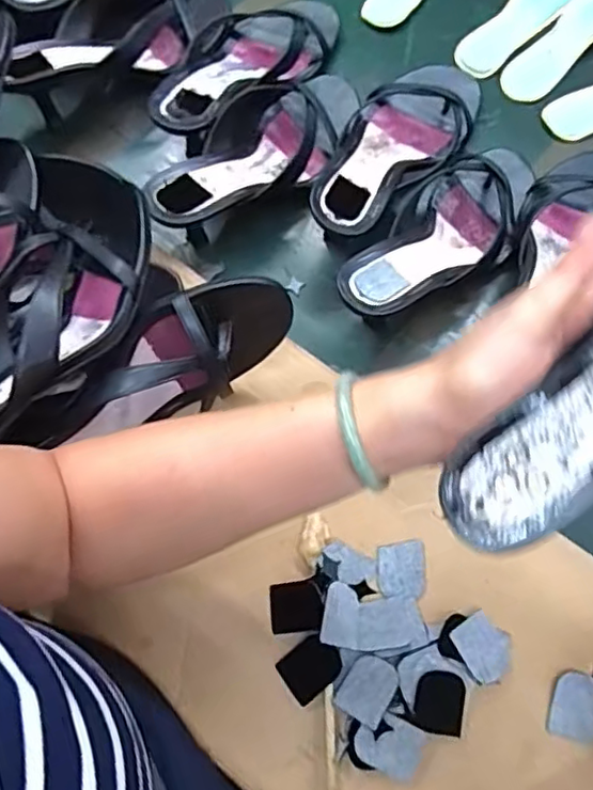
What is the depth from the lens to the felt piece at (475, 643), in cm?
41.4
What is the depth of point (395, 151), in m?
0.55
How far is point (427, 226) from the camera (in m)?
0.51
